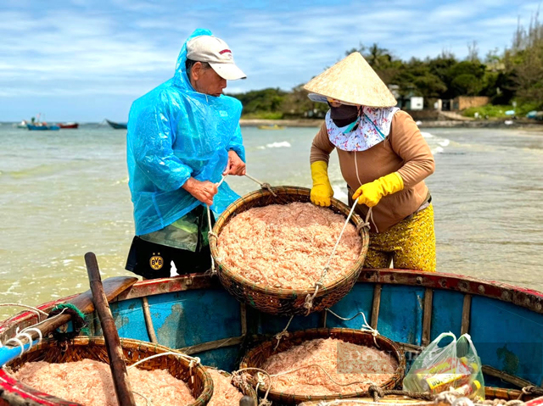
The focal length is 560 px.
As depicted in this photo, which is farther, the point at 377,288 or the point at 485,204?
the point at 485,204

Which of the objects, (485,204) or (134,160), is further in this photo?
(485,204)

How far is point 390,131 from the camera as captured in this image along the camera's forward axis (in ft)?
8.68

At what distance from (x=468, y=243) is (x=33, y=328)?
5.84 m

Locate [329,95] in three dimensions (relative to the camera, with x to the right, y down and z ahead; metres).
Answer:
(0.27, -0.49, 2.56)

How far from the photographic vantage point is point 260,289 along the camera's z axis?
2285 mm

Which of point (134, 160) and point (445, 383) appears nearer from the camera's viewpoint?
point (445, 383)

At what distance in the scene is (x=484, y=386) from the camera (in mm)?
2459

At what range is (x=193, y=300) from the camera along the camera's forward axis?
2822 millimetres

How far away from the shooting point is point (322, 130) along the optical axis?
9.78 feet

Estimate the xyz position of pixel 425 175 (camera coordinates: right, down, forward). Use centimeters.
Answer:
(72, -13, 262)

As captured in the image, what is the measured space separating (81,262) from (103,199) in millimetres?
5115

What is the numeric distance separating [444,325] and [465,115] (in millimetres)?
59709

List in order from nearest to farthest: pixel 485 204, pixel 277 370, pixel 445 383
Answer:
pixel 445 383 < pixel 277 370 < pixel 485 204

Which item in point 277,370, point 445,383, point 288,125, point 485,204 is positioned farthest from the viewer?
point 288,125

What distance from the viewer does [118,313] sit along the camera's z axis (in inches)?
104

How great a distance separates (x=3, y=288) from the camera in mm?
5703

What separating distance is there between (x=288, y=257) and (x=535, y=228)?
19.5 ft

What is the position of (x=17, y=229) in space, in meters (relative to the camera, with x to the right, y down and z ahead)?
(-3.92, 0.41, 8.62)

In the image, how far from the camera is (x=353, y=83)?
102 inches

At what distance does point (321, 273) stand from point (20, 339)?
3.97 feet

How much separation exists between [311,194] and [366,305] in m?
0.67

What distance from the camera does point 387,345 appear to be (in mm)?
2750
